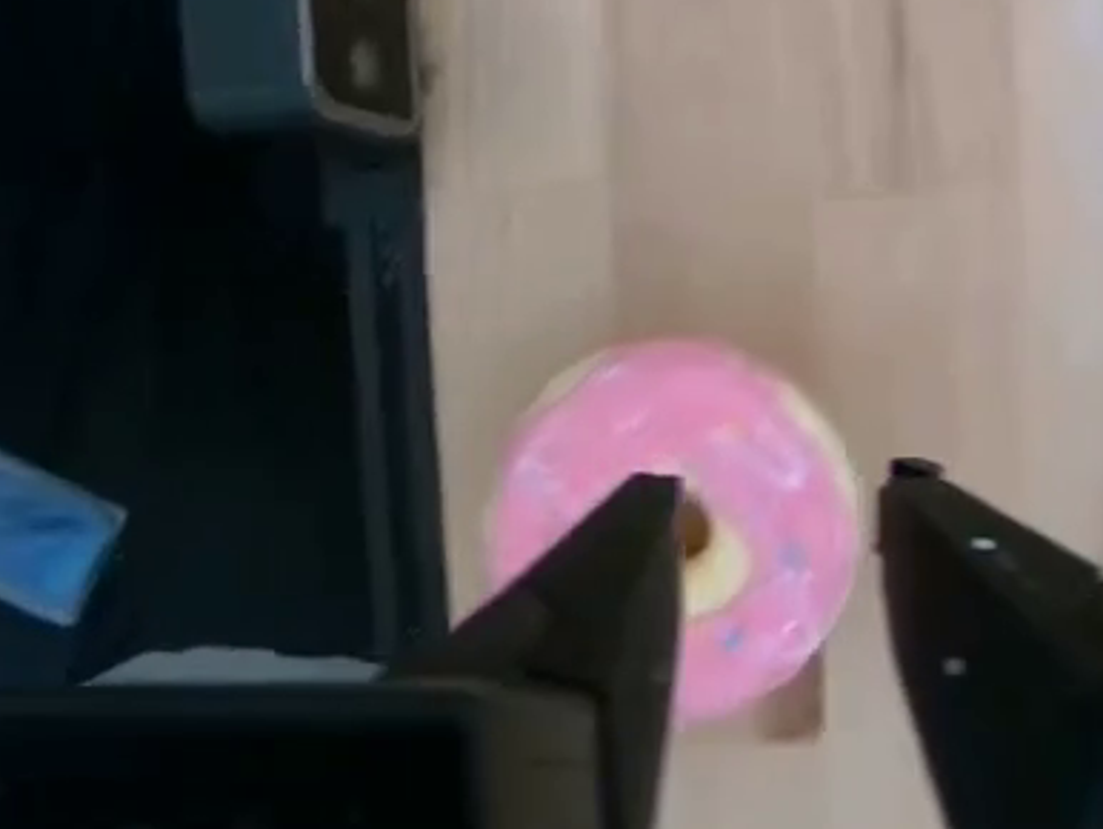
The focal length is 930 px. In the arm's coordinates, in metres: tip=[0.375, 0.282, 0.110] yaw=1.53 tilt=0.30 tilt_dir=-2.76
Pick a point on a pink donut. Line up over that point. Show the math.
Pink donut: at (670, 407)
Spot straight below the gripper: (794, 383)
Offset right in the picture ≈ -0.026 m
Offset up in the picture ≈ -0.004 m
Picture right, in the arm's axes = (cos(yaw), sin(yaw)) = (cos(1.53), sin(1.53)) = (0.041, 0.999)
Picture up, in the arm's axes = (-sin(yaw), cos(yaw)) = (-0.999, 0.041)
Move = offset right × picture right + offset up × picture up = -0.026 × (0.041, 0.999) + (-0.004) × (-0.999, 0.041) = (0.003, -0.026) m
New position = tip + move = (0.375, 0.282) + (0.003, -0.026) = (0.378, 0.256) m
Distance to move = √(0.003² + (-0.026)²) = 0.026 m
Already lined up (within 0.02 m)? 0.026 ≥ 0.02, so no
